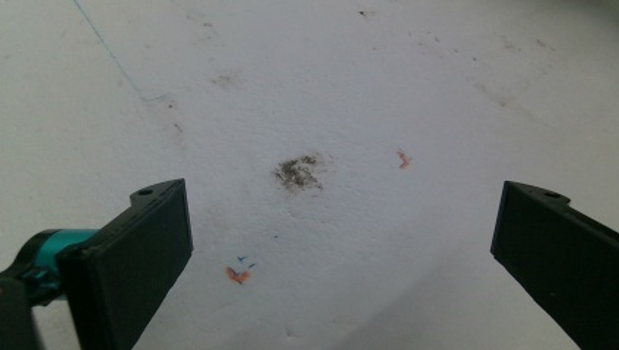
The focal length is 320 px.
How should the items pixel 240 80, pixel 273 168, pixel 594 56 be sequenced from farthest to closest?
pixel 594 56
pixel 240 80
pixel 273 168

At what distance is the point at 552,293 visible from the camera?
7.6 centimetres

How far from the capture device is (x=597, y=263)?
0.212ft

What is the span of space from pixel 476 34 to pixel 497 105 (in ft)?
0.27

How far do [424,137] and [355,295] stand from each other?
0.10 metres

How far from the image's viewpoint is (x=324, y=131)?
169 mm

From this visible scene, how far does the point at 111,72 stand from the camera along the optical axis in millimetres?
173

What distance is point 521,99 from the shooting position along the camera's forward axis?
0.21m

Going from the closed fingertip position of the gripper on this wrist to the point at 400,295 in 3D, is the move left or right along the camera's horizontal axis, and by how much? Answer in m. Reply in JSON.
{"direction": "right", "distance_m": 0.027}

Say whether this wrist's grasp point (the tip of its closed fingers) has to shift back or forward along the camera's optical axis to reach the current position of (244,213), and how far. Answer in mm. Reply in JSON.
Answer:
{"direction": "forward", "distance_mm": 25}

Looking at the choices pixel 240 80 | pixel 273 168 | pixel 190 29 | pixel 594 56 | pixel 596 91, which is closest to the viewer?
pixel 273 168

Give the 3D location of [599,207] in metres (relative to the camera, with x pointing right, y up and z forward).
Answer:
(0.153, -0.017, 0.166)

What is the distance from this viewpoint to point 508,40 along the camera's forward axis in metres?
0.25

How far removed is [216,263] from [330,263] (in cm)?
4.6

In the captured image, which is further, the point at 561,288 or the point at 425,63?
the point at 425,63

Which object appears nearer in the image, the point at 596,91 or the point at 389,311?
the point at 389,311

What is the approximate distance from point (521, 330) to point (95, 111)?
0.22 m

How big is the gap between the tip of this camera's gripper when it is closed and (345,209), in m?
0.03

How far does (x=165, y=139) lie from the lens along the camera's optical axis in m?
0.15

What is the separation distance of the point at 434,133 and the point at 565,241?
115 mm

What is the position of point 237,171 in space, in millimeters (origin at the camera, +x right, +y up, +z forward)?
(-34, 2, 149)

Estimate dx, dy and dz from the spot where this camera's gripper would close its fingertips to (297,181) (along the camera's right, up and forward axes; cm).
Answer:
(-1.6, 0.4, 3.7)

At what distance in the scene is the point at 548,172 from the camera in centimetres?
17.5

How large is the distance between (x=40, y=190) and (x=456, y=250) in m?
0.18

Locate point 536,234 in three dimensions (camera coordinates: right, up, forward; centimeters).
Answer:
(5.8, -1.5, 8.1)

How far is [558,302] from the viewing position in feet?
0.24

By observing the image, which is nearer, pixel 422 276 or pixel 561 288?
pixel 561 288
